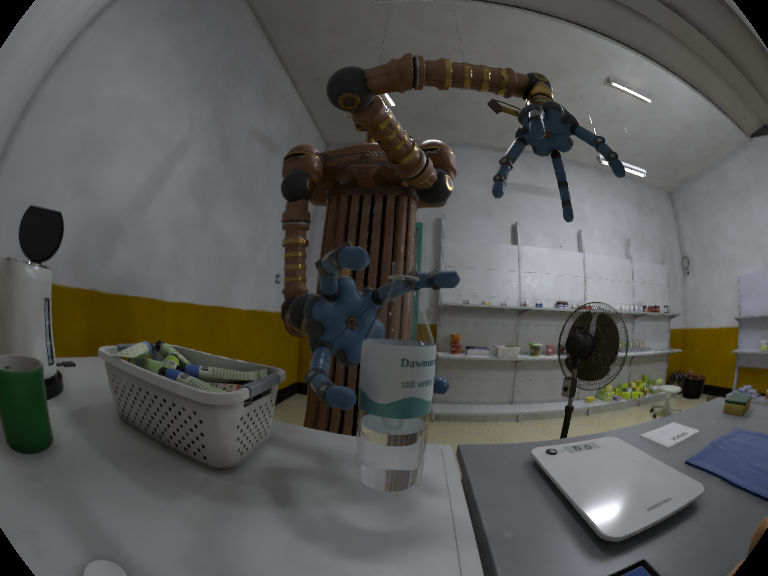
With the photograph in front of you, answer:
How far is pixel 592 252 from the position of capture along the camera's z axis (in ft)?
9.115

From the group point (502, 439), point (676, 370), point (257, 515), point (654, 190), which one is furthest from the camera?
point (654, 190)

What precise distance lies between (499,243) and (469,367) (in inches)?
57.04

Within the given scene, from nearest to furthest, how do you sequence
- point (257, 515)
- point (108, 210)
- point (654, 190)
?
1. point (257, 515)
2. point (108, 210)
3. point (654, 190)

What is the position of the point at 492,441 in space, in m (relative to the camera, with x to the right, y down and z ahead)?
(0.912, 1.291, 1.918)

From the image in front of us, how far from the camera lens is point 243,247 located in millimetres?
1932

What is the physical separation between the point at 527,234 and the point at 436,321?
5.007 ft

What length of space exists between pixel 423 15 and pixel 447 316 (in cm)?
288.3

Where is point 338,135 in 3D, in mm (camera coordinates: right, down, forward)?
(-599, -2006, 3171)

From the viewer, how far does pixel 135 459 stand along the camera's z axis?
17.3 centimetres

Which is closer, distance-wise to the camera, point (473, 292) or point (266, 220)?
point (266, 220)

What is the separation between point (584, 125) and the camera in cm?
218.0

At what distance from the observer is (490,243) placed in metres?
2.876

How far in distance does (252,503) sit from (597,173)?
4617mm

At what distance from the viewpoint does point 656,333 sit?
7.927 feet

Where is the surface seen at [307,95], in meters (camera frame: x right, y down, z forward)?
(-0.840, -2.113, 2.394)

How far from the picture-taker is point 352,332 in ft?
1.238

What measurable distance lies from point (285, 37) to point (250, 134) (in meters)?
1.018

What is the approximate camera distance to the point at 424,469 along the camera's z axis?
297 mm

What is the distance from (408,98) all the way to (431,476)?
312.5 centimetres

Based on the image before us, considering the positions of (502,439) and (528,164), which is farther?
(528,164)

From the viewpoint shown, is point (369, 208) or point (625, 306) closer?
point (369, 208)

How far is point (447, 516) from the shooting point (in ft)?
0.645
